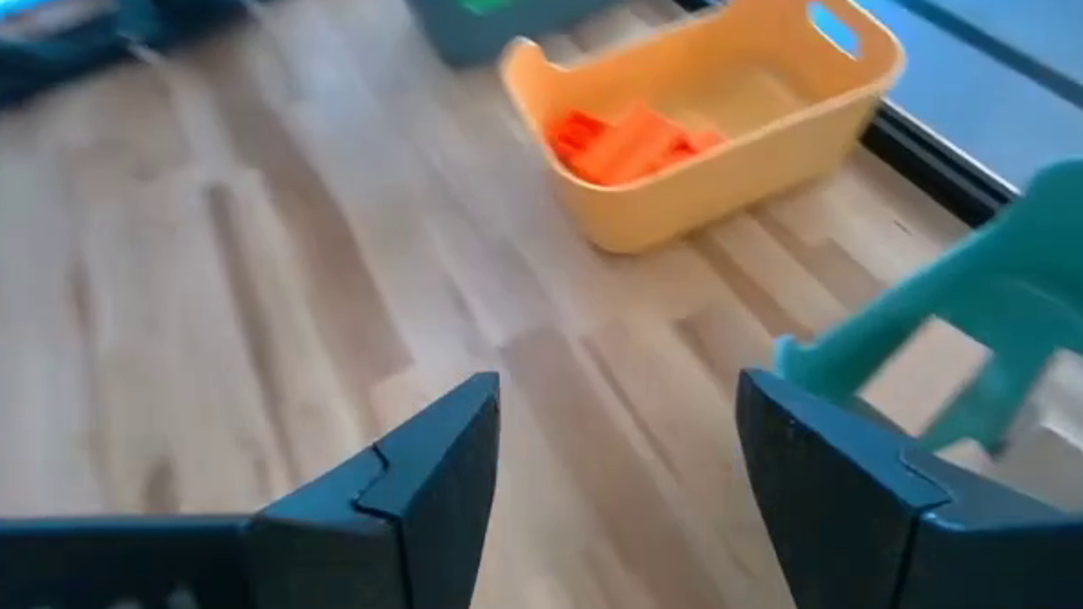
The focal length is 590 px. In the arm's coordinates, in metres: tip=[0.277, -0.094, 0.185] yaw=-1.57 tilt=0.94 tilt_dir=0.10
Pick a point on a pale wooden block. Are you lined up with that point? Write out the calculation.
Pale wooden block: at (911, 389)
Where the gripper would land, going straight down: (646, 564)
Error right in the picture ~ 0.126 m
Error up in the picture ~ 0.067 m
Picture right, in the arm's axes = (cos(yaw), sin(yaw)) = (cos(-1.57), sin(-1.57)) = (0.001, -1.000)
Picture up, in the arm's axes = (-sin(yaw), cos(yaw)) = (1.000, 0.001)
Move = error right * picture right + error up * picture up = 0.126 * (0.001, -1.000) + 0.067 * (1.000, 0.001) = (0.067, -0.126) m
Goal = tip + move = (0.277, -0.094) + (0.067, -0.126) = (0.344, -0.220) m
Length of the move = sqrt(0.067**2 + (-0.126)**2) = 0.143 m
Lined up (within 0.02 m)? 0.143 >= 0.02, so no
